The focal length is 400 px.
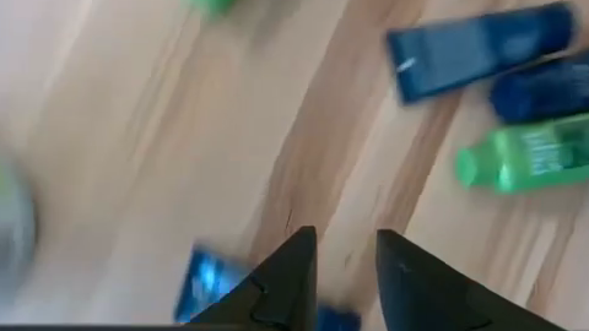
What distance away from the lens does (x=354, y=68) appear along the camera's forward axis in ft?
0.78

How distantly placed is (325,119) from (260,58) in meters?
0.05

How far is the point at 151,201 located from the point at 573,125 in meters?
0.24

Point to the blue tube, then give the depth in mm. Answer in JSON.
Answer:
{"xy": [206, 283], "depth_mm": 220}

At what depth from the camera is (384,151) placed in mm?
236

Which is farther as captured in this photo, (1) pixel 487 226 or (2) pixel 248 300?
(1) pixel 487 226

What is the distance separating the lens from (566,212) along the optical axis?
237 millimetres

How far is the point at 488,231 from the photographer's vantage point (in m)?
0.23

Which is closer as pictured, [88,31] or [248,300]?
[248,300]

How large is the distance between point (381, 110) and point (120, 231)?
0.544 feet

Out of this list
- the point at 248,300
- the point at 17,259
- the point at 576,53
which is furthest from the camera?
the point at 576,53

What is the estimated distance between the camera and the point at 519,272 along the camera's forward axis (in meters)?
0.23

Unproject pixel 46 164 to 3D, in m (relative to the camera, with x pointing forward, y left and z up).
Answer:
(0.228, 0.140, 0.000)

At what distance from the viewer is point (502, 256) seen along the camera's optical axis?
9.20 inches

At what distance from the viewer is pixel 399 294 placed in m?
0.08

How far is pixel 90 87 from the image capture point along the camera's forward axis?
0.23m

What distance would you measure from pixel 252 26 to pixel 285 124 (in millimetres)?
61

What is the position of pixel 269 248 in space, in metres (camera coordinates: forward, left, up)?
(0.229, 0.014, -0.048)
